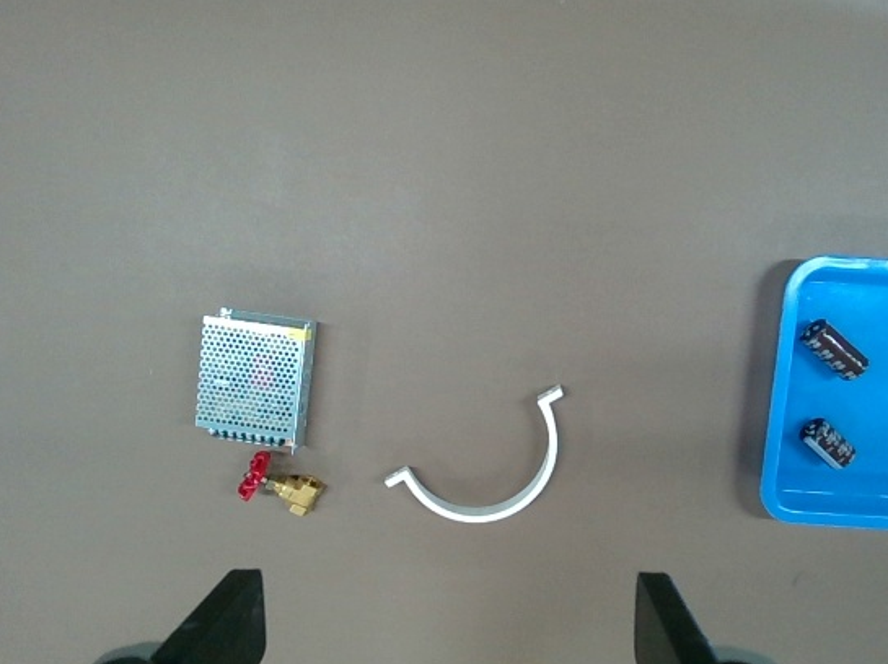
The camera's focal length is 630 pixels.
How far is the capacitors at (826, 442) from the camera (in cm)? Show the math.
Actual span ~ 5.5 cm
Endpoints: (806, 423), (848, 464)
Span in pixels = sqrt((848 - 806)**2 + (464 - 423)**2) = 59 px
Distance from the camera = focal length * actual span / span in pixels = 630 * 5.5 / 59 = 58.7 cm
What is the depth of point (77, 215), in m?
0.620
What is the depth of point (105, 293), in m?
0.630
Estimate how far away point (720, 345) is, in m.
0.632
